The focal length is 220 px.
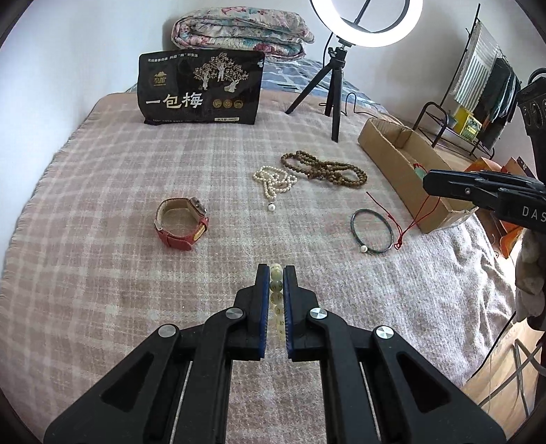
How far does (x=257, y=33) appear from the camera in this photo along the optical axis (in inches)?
30.73

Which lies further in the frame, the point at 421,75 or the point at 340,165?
the point at 421,75

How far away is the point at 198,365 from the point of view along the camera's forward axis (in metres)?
0.051

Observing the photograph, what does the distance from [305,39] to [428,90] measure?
1622 mm

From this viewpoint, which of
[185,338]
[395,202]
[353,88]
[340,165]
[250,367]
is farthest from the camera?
[353,88]

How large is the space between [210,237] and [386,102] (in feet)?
7.148

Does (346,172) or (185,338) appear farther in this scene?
(346,172)

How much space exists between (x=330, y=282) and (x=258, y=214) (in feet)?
0.372

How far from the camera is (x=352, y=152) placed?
1.283 feet

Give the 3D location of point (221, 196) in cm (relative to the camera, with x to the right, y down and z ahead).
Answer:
(-6.4, -3.1, 26.2)

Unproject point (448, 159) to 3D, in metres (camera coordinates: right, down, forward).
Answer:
(1.647, -0.571, 1.457)

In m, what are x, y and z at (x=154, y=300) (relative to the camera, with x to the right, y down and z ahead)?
(-0.112, 0.075, 0.172)

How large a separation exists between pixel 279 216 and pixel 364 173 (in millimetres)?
189

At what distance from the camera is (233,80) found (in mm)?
321

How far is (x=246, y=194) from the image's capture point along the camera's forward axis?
0.272m

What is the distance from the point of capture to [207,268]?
20.4cm

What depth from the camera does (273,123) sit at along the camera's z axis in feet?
1.326

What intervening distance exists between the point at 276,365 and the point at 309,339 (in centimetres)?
12.3

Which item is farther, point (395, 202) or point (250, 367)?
point (395, 202)

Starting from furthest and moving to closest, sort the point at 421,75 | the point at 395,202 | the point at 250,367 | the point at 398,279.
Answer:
the point at 421,75, the point at 395,202, the point at 398,279, the point at 250,367

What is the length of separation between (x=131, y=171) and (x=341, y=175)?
12.43 inches

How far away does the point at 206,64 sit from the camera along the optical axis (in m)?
0.287

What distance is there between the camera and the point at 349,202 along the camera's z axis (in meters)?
0.296
